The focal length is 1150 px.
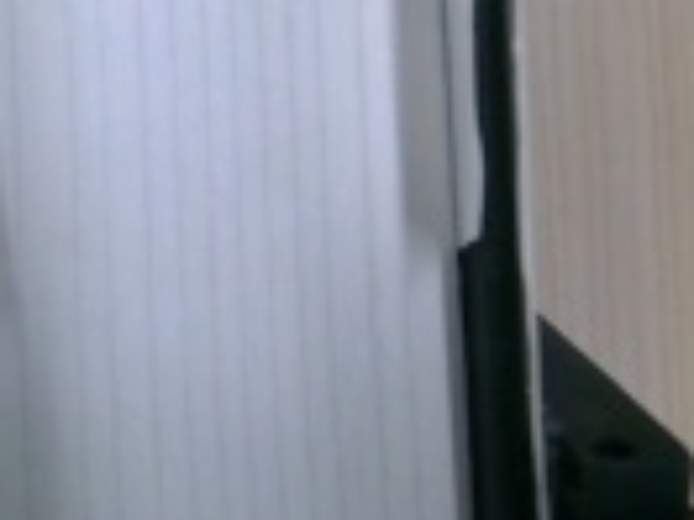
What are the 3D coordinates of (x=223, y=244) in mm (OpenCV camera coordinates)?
(-8, -1, 76)

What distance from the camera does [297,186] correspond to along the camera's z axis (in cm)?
7.7

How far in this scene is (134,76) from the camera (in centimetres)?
7.5

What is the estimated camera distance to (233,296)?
0.08m

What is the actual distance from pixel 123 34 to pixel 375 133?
0.02 m

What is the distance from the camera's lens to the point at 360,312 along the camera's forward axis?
0.255 feet

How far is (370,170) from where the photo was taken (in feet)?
0.26

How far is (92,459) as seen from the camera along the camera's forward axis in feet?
0.24

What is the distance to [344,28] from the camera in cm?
7.8

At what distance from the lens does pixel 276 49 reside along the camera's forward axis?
0.253ft

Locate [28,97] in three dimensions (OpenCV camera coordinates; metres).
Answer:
(-0.021, -0.011, 0.073)

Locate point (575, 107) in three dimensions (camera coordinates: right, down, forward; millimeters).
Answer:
(56, -39, 315)

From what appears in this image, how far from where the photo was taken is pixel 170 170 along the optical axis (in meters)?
0.07
